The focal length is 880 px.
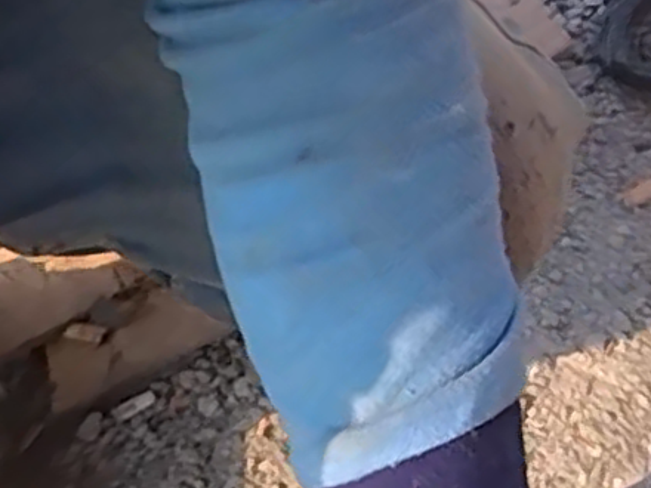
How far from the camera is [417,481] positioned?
0.751 feet

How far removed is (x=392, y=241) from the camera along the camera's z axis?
231 millimetres

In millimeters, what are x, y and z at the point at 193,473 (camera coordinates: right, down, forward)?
(-71, 132, 557)

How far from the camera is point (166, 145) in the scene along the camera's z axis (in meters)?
0.31

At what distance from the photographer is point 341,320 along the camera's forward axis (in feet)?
0.78

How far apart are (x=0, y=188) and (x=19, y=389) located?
12.05 inches

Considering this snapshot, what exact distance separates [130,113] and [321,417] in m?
0.13

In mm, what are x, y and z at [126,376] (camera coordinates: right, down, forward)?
(-116, 79, 589)

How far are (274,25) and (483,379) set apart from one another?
0.352 feet

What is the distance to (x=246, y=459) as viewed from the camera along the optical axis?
55.2 centimetres

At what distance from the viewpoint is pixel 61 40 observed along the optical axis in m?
0.33

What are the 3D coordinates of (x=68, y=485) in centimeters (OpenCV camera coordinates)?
(-14.1, 13.7, 57.1)

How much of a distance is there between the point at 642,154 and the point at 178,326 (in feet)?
1.05

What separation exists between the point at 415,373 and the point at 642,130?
393 mm

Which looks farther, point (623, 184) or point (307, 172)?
point (623, 184)

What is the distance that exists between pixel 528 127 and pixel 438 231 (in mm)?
87

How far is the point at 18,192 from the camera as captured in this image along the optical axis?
335mm

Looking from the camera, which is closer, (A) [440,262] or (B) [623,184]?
(A) [440,262]

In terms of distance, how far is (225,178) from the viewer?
0.26 m

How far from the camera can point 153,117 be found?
31.2cm
